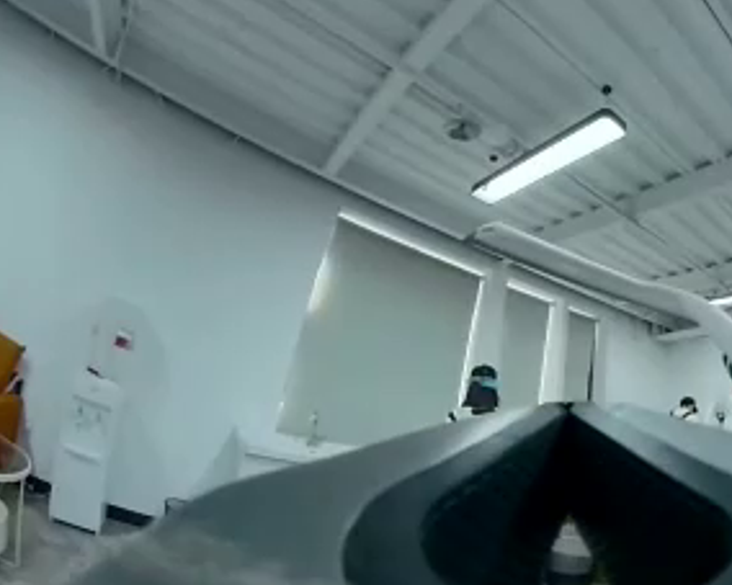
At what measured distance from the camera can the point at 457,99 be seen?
198.9cm

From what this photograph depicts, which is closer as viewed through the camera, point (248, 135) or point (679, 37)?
point (679, 37)

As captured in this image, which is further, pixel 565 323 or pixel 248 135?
pixel 565 323

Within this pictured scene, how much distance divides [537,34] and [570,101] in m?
0.479

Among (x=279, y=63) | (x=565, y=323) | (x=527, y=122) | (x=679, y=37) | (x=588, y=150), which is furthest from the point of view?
(x=565, y=323)

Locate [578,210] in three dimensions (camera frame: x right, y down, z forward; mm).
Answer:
(1656, -631, 2732)

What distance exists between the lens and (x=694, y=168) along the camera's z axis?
176.9 cm

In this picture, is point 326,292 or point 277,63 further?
point 326,292

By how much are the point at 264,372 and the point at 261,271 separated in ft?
2.224

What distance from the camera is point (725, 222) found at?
6.998 ft

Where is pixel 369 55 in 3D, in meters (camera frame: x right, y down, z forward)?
(-0.069, -1.270, 1.966)

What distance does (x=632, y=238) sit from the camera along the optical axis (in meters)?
2.793

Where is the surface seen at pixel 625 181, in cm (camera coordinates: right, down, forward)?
(173.3, -73.4, 217.3)

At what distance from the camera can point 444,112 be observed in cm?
218.1

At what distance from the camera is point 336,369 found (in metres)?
3.119

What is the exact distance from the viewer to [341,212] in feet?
10.661

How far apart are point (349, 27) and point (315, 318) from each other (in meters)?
2.003

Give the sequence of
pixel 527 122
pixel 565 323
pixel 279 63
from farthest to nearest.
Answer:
pixel 565 323
pixel 279 63
pixel 527 122

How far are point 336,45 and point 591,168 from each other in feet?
5.891

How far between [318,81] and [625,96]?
1860 mm

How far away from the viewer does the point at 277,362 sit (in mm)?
2931

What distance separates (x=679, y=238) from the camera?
8.438 ft

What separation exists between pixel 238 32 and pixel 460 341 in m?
2.914
